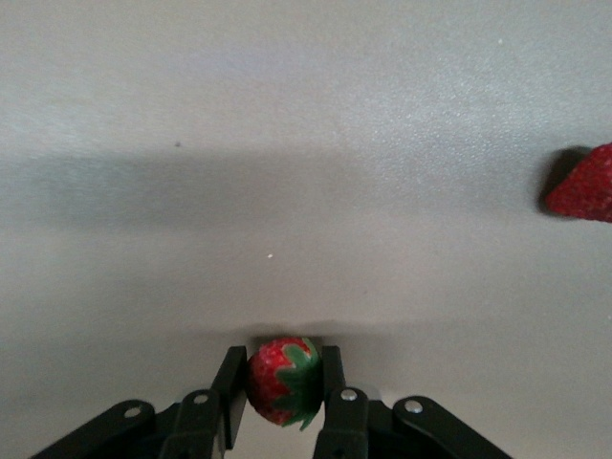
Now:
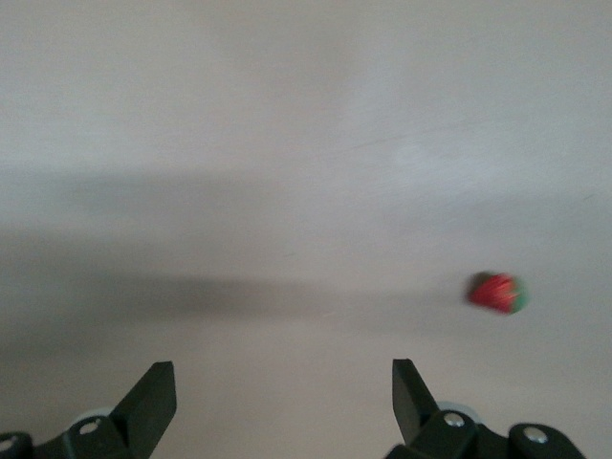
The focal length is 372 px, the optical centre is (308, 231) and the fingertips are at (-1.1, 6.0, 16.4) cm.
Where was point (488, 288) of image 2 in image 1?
[589, 174]
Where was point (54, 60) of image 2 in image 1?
out of view
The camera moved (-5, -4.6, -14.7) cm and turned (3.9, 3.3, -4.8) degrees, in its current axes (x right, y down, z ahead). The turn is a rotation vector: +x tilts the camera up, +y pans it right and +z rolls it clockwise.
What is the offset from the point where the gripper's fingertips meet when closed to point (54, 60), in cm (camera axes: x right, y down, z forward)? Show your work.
In image 1: out of view, so can't triangulate
Depth: about 25.8 cm
Right of the camera: about -17.9 cm
Down from the camera: about -12.0 cm
From the fingertips = (right, down, depth) - fingertips = (-17.9, -12.0, 25.8) - (-1.1, 6.0, 16.4) = (-16.8, -18.0, 9.4) cm
Between the fingers? no
